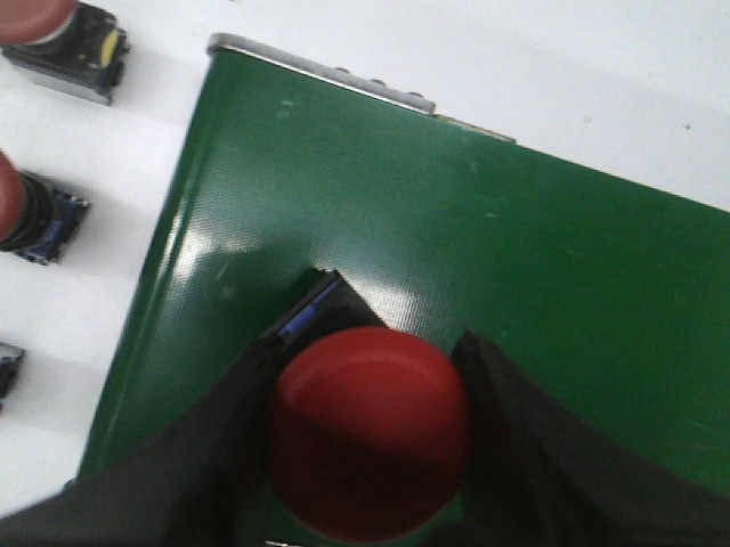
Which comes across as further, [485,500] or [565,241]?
[565,241]

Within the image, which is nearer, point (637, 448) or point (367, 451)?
point (367, 451)

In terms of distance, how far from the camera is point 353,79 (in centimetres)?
19.2

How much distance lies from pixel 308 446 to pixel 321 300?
4.7cm

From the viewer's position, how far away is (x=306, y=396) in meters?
0.10

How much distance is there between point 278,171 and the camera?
18.7cm

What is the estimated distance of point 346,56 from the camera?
0.869ft

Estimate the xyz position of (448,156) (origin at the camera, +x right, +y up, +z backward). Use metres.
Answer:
(0.029, 0.032, -0.197)

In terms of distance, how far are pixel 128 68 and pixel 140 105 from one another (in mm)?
17

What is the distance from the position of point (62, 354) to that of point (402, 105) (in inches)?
6.92

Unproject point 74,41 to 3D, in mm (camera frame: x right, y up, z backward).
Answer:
(-105, 75, -204)

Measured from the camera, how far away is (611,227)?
0.673 ft

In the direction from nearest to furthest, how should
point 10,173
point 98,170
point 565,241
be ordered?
point 10,173 → point 565,241 → point 98,170

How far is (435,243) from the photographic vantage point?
7.66 inches

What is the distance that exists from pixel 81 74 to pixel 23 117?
0.05 meters

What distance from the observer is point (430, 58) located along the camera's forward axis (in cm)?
27.2

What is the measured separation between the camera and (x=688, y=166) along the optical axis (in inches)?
11.44

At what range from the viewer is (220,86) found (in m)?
0.19

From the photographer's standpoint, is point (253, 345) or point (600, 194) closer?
point (253, 345)

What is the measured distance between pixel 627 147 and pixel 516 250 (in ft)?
0.42

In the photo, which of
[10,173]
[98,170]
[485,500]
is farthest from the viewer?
[98,170]

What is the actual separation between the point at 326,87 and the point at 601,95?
6.47 inches

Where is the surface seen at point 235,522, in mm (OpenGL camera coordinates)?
(-20, -41, -84)
